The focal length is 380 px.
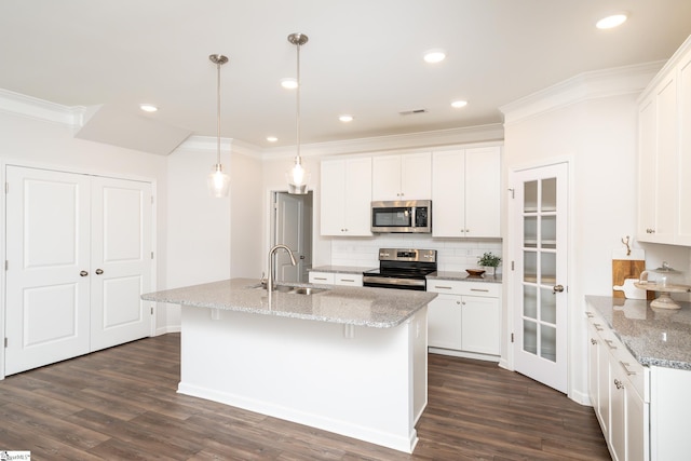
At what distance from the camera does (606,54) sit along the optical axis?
2.70 metres

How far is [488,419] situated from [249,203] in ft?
13.7

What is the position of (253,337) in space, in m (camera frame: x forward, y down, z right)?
(2.93, 0.82, -0.71)

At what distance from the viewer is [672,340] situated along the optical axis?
1840 millimetres

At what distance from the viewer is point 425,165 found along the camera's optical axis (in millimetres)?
4535

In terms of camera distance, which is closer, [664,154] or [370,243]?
[664,154]

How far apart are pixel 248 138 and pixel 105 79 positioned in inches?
83.2

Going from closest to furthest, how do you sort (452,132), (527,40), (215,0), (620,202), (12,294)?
1. (215,0)
2. (527,40)
3. (620,202)
4. (12,294)
5. (452,132)

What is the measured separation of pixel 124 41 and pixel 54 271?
269 cm

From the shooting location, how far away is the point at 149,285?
4918 millimetres

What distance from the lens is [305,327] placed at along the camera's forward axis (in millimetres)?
2748

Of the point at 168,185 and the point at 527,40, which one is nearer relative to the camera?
the point at 527,40

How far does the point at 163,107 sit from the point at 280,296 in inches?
98.4

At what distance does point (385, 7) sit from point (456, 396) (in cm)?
293

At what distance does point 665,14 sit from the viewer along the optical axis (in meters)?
2.19

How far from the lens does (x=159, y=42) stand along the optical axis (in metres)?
2.56

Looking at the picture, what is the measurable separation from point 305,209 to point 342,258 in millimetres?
1517

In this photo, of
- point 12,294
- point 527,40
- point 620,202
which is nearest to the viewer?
point 527,40

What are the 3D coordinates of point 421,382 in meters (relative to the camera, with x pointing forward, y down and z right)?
(2.85, 1.14, 0.57)

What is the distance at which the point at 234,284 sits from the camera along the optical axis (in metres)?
3.39

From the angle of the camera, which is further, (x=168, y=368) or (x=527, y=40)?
(x=168, y=368)

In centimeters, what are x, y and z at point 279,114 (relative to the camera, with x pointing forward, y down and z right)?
(414, -125, -72)

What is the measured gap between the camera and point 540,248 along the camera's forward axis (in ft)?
11.2
